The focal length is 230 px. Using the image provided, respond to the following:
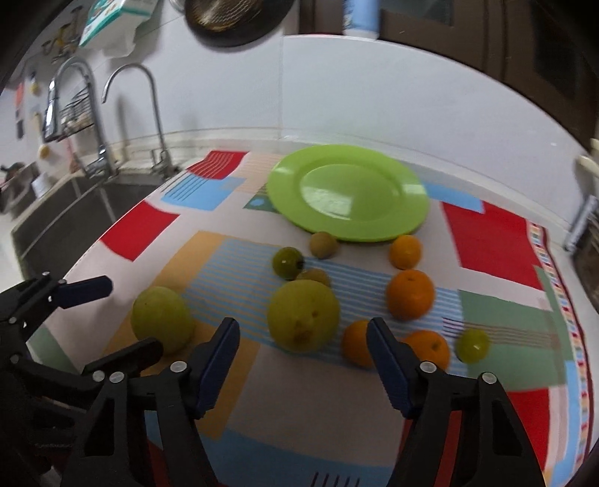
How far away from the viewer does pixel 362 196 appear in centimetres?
29.9

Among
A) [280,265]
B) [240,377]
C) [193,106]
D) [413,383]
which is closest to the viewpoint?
[413,383]

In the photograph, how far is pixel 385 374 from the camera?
0.277ft

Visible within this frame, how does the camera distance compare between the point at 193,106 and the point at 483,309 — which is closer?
the point at 483,309

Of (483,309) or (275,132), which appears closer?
(483,309)

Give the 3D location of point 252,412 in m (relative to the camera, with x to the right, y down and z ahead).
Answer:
(-0.033, 0.101, 0.123)

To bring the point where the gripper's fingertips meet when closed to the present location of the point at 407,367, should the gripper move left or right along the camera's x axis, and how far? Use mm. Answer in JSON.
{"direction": "right", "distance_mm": 38}

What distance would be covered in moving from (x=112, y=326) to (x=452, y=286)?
1.113 feet

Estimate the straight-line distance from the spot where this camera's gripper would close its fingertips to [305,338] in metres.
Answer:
0.010

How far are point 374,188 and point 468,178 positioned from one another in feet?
0.666

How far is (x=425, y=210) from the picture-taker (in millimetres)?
263

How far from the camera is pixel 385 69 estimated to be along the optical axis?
25.8cm

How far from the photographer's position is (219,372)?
8.1 cm

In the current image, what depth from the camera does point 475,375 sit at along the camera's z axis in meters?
0.133

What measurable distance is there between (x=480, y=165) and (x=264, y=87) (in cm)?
42.1

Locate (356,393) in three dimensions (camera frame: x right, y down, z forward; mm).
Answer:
(37, 93, 135)

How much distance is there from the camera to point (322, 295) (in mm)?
140

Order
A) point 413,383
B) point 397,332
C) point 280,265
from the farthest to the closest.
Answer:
1. point 280,265
2. point 397,332
3. point 413,383

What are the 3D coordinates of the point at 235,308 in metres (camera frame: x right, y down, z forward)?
(-0.056, 0.042, 0.182)

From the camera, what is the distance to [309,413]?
12.5cm

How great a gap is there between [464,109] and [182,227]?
0.469 metres

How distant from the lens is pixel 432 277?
0.213 metres

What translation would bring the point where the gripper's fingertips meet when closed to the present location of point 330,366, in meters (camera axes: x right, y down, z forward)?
(0.018, 0.040, 0.021)

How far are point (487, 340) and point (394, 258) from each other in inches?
4.77

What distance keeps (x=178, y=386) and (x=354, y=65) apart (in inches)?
16.82

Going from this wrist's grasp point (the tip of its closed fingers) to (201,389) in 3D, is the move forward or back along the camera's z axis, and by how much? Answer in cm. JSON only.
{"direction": "back", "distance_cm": 6.5}

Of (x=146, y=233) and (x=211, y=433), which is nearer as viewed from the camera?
(x=211, y=433)
